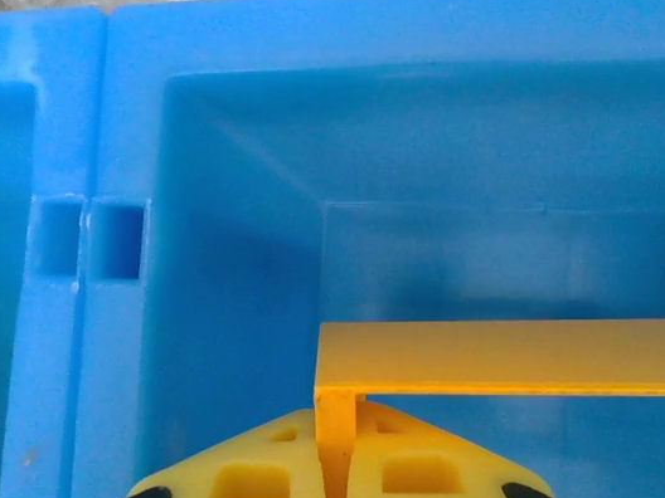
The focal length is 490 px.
sensor-to-point (x=187, y=156) distance:
85 millimetres
camera range to the bright blue two-compartment plastic bin seen at (x=102, y=131):
80 millimetres
point (x=175, y=414) depth from viewpoint:
87 millimetres
estimated 3D distance, the bright blue two-compartment plastic bin seen at (x=102, y=131) to point (x=187, y=156):
14 millimetres
camera depth of point (x=639, y=10):
71 millimetres
